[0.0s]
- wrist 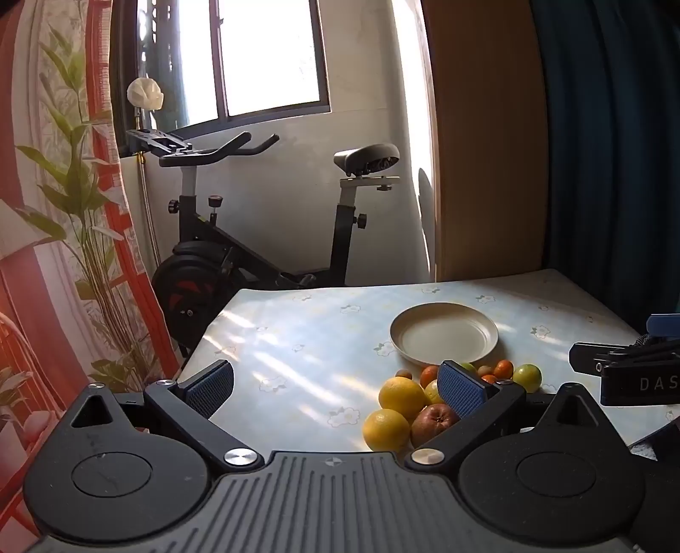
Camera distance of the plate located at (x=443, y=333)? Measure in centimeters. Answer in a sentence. The camera's distance to the plate located at (x=443, y=333) comes out to 56.3 centimeters.
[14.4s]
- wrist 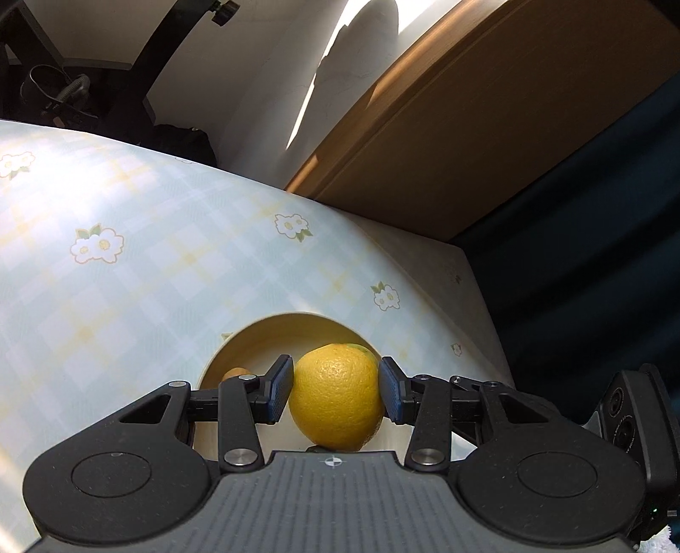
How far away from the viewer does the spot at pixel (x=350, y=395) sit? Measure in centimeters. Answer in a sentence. The distance from the camera to the spot at pixel (x=350, y=395) is 14.0 centimeters.
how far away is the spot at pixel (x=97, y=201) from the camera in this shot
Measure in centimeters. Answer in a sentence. Measured from the camera, the spot at pixel (x=97, y=201) is 20.7 centimeters away.
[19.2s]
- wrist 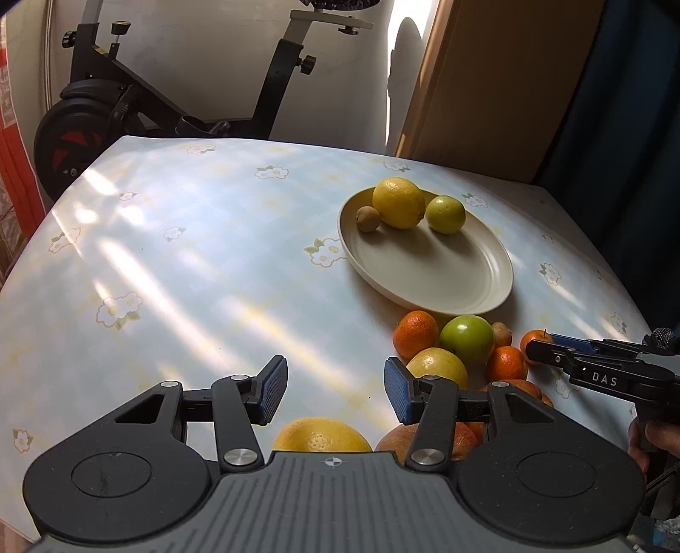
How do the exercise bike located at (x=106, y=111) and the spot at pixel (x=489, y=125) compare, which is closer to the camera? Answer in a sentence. When the exercise bike located at (x=106, y=111) and the spot at pixel (x=489, y=125) are compared by distance to the camera, the closer is the spot at pixel (x=489, y=125).
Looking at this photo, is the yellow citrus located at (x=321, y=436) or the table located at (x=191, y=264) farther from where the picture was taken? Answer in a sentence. Between the yellow citrus located at (x=321, y=436) and the table located at (x=191, y=264), the object deeper in the scene is the table.
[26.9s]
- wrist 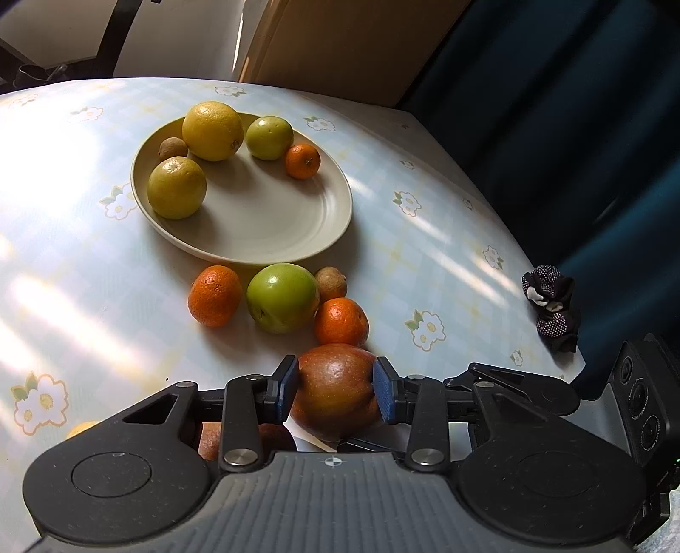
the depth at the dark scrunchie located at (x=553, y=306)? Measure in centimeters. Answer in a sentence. The camera sees the dark scrunchie located at (x=553, y=306) at a depth of 35.7 centimeters.
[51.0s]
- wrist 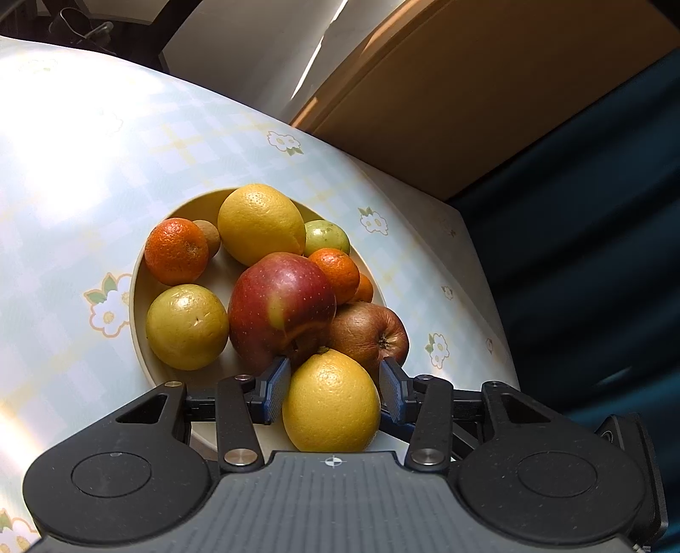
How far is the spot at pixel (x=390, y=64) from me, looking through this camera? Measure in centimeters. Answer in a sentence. The range from the camera to the spot at pixel (x=390, y=64) is 31.2 centimeters.
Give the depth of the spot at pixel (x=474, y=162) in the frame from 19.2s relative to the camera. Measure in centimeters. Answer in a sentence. From the lens, the spot at pixel (x=474, y=162) in the frame from 19.2s is about 55.5 centimeters away.
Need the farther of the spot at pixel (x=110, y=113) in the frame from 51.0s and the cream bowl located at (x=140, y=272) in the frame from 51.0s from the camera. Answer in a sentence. Of the spot at pixel (x=110, y=113) in the frame from 51.0s and the cream bowl located at (x=140, y=272) in the frame from 51.0s, the one with the larger depth is the spot at pixel (x=110, y=113) in the frame from 51.0s.
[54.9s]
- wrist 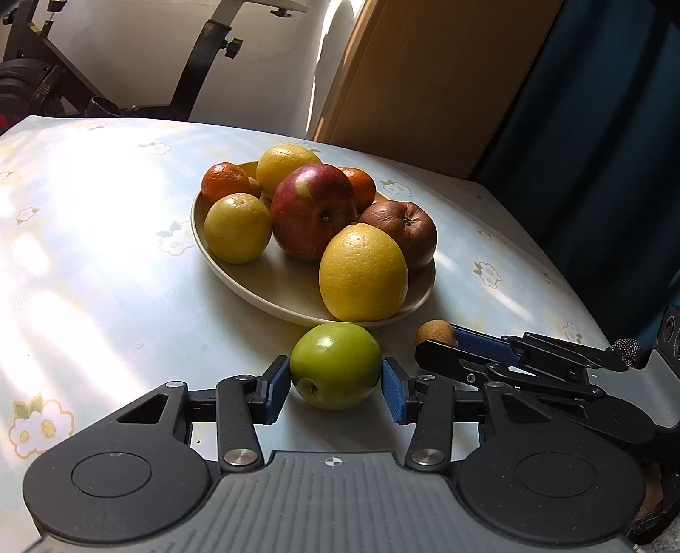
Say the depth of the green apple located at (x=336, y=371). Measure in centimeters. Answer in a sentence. In camera coordinates, the green apple located at (x=336, y=371) has a depth of 12.9 centimeters.
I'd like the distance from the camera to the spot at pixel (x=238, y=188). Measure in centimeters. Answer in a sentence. From the viewpoint of this photo, the spot at pixel (x=238, y=188) is 21.4 centimeters away.
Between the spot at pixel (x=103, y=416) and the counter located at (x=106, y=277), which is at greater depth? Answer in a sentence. Looking at the spot at pixel (x=103, y=416) and the counter located at (x=106, y=277), the one further back is the counter located at (x=106, y=277).
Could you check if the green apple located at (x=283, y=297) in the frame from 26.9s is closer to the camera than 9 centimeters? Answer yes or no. No.
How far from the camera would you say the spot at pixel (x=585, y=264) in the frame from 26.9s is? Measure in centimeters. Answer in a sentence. The spot at pixel (x=585, y=264) in the frame from 26.9s is at a depth of 40.7 centimeters.
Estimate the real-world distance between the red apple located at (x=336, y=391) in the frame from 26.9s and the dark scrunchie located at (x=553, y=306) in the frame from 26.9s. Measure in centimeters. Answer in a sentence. The Euclidean distance from the red apple located at (x=336, y=391) in the frame from 26.9s to the dark scrunchie located at (x=553, y=306) in the frame from 26.9s measures 36.5 centimeters.
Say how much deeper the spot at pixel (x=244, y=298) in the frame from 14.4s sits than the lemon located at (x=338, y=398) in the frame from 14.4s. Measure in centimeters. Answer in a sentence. The difference in camera distance, the spot at pixel (x=244, y=298) in the frame from 14.4s minus the lemon located at (x=338, y=398) in the frame from 14.4s, is 12.2 centimeters.
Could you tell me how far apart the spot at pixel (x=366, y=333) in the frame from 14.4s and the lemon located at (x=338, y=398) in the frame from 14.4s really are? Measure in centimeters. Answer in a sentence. As the crow flies, the spot at pixel (x=366, y=333) in the frame from 14.4s to the lemon located at (x=338, y=398) in the frame from 14.4s is 19.3 centimeters.
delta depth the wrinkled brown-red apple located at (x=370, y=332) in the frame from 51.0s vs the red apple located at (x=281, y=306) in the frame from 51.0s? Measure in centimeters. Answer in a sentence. The front-to-back separation from the red apple located at (x=281, y=306) in the frame from 51.0s back to the wrinkled brown-red apple located at (x=370, y=332) in the frame from 51.0s is 4.3 centimeters.
